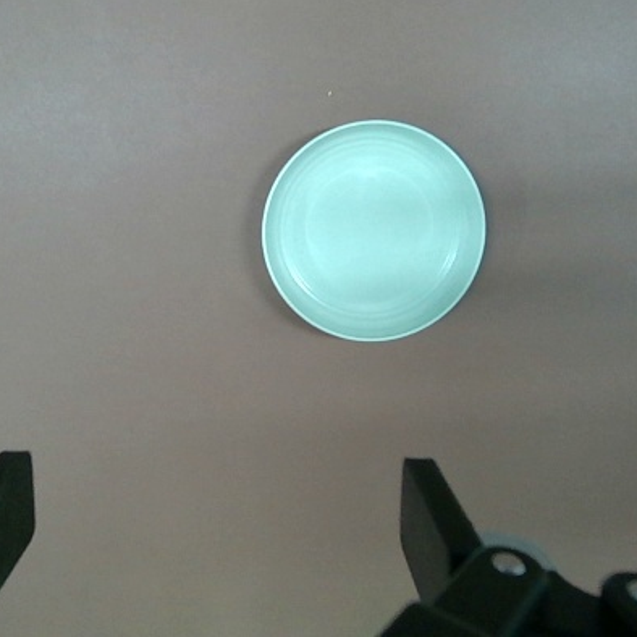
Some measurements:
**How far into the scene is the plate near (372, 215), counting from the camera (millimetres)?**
About 527 mm

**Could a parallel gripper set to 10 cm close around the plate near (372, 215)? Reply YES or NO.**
NO

